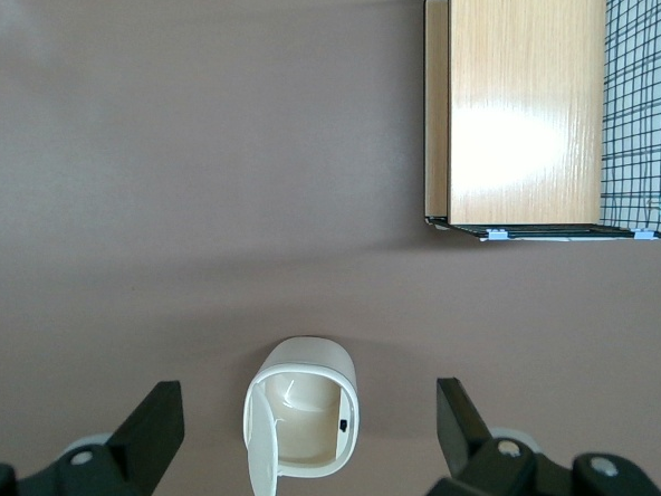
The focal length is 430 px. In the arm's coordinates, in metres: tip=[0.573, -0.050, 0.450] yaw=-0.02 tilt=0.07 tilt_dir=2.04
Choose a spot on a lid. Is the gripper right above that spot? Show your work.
Lid: pixel (260, 442)
Where the gripper would land: (347, 245)
Offset right in the picture ≈ -0.099 m
Offset up in the picture ≈ -0.208 m
Picture right, in the arm's axes = (cos(yaw), sin(yaw)) = (cos(-0.02), sin(-0.02)) = (1.000, -0.020)
Picture up, in the arm's axes = (-sin(yaw), cos(yaw)) = (0.020, 1.000)
Move = offset right * picture right + offset up * picture up = -0.099 * (1.000, -0.020) + (-0.208) * (0.020, 1.000) = (-0.103, -0.206) m
Goal = tip + move = (0.573, -0.050) + (-0.103, -0.206) = (0.470, -0.256) m
Length of the move = sqrt((-0.103)^2 + (-0.206)^2) = 0.230 m
Lined up (within 0.02 m)? 0.230 >= 0.02, so no
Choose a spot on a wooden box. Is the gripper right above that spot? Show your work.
Wooden box: pixel (527, 93)
Where the gripper would land: (347, 245)
Offset right in the picture ≈ 0.194 m
Offset up in the picture ≈ 0.170 m
Picture right, in the arm's axes = (cos(yaw), sin(yaw)) = (cos(-0.02), sin(-0.02)) = (1.000, -0.020)
Picture up, in the arm's axes = (-sin(yaw), cos(yaw)) = (0.020, 1.000)
Move = offset right * picture right + offset up * picture up = 0.194 * (1.000, -0.020) + 0.170 * (0.020, 1.000) = (0.197, 0.166) m
Goal = tip + move = (0.573, -0.050) + (0.197, 0.166) = (0.770, 0.116) m
Length of the move = sqrt(0.197^2 + 0.166^2) = 0.258 m
Lined up (within 0.02 m)? 0.258 >= 0.02, so no
